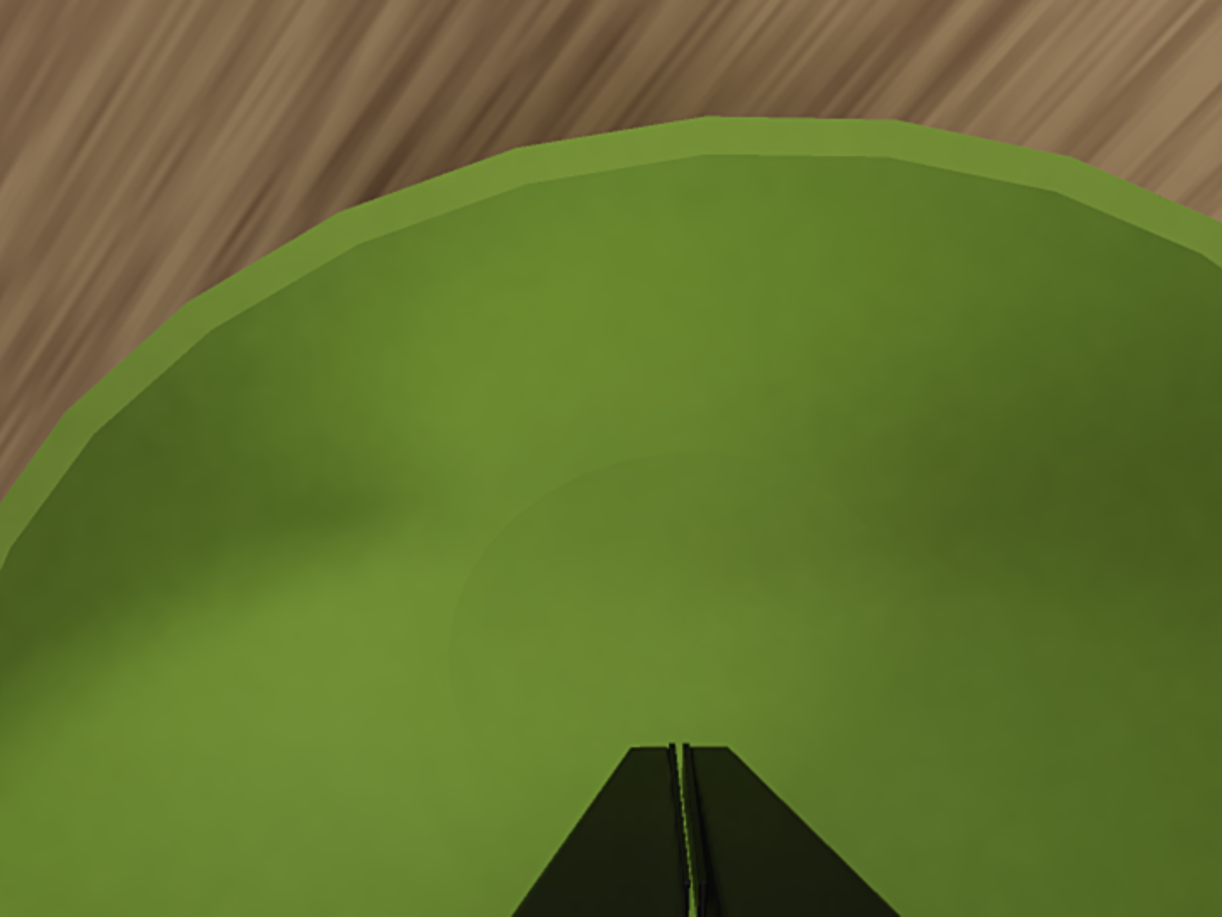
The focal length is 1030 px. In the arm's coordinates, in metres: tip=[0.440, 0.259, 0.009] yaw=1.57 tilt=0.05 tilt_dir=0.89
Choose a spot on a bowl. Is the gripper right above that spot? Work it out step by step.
Bowl: pixel (642, 537)
Where the gripper would land: (655, 622)
Gap right in the picture ≈ -0.003 m
Gap up in the picture ≈ 0.016 m
Picture right, in the arm's axes = (cos(yaw), sin(yaw)) = (cos(1.57), sin(1.57)) = (0.001, 1.000)
Picture up, in the arm's axes = (-sin(yaw), cos(yaw)) = (-1.000, 0.001)
Move = gap right × picture right + gap up × picture up = -0.003 × (0.001, 1.000) + 0.016 × (-1.000, 0.001) = (-0.016, -0.003) m
New position = tip + move = (0.440, 0.259) + (-0.016, -0.003) = (0.424, 0.256) m
Length of the move = √((-0.016)² + (-0.003)²) = 0.016 m
Lined up (within 0.02 m)? 0.016 < 0.02, so yes
